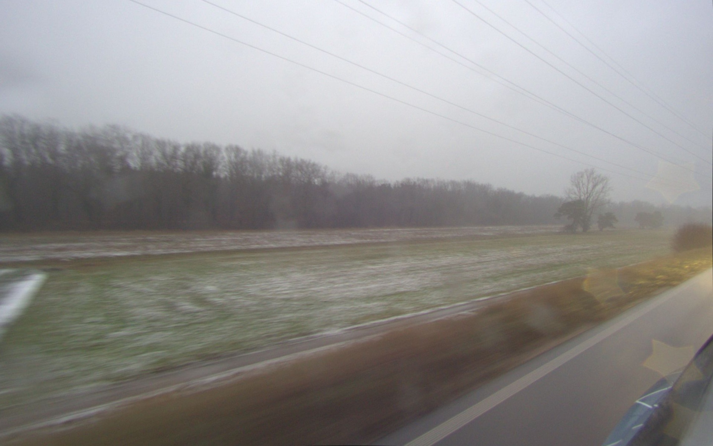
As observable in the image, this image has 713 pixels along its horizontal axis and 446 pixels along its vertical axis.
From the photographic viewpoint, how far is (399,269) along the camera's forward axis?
1406 inches

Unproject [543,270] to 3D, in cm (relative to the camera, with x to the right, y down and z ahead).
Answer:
(1895, 489, 3635)

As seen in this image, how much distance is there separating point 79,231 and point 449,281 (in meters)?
83.4

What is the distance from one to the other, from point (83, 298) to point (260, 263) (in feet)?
59.7

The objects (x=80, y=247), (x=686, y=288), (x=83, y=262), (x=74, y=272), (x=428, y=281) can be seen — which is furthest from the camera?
(x=80, y=247)

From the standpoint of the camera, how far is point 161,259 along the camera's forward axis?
42.0m

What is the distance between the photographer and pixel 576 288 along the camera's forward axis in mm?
7946

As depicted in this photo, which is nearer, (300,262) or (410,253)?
(300,262)

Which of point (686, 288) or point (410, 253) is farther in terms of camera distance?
point (410, 253)

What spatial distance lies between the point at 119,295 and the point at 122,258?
23235mm

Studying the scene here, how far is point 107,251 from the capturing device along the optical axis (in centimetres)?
4753

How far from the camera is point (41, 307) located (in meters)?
19.8

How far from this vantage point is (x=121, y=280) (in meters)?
28.0

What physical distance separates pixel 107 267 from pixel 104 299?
1854 centimetres

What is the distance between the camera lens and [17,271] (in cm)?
3212

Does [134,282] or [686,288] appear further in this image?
[134,282]

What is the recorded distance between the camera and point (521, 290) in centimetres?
2505

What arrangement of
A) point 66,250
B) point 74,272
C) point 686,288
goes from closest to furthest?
point 686,288 < point 74,272 < point 66,250

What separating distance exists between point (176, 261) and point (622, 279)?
40900 millimetres

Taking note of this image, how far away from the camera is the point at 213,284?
26978mm

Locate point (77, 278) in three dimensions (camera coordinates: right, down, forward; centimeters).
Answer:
(-2166, 454, 2910)

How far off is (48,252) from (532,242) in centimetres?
7930

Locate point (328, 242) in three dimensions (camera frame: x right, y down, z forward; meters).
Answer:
(-4.34, 4.17, 67.53)
